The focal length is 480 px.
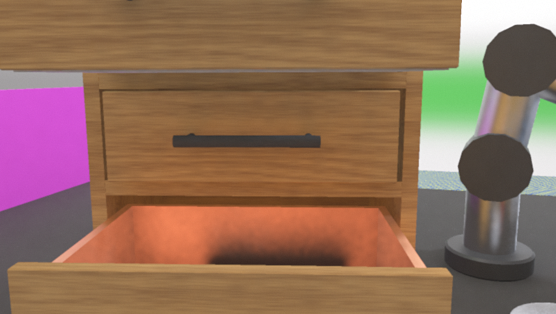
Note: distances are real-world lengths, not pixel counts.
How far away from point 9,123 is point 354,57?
3.845 ft

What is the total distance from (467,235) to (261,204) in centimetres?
38.5

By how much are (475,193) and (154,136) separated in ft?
1.81

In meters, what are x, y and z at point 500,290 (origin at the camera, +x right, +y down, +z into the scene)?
(0.346, 0.208, 0.754)

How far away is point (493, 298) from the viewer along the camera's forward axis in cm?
72.8

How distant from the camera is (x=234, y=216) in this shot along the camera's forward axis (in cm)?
51.2

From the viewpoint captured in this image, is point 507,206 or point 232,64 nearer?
point 232,64

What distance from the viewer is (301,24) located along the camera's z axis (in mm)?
286

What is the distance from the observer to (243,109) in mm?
455

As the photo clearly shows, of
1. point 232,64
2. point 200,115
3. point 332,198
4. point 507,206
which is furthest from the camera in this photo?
point 507,206

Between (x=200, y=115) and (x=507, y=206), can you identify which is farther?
(x=507, y=206)

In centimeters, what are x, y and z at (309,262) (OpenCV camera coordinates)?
(3.4, 11.3, 51.7)

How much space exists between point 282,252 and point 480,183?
42.0 cm

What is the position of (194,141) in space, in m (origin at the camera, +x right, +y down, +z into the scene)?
(-0.074, -0.014, 0.426)

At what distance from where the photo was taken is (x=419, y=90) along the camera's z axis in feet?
1.50

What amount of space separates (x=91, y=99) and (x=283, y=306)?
11.47 inches

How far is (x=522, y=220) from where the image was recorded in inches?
43.83

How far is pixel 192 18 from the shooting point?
0.29 metres

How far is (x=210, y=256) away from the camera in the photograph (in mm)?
520

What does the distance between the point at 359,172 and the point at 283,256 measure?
0.13 m

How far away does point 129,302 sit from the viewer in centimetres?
30.8

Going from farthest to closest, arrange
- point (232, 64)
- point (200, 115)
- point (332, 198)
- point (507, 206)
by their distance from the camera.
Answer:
point (507, 206) > point (332, 198) > point (200, 115) > point (232, 64)
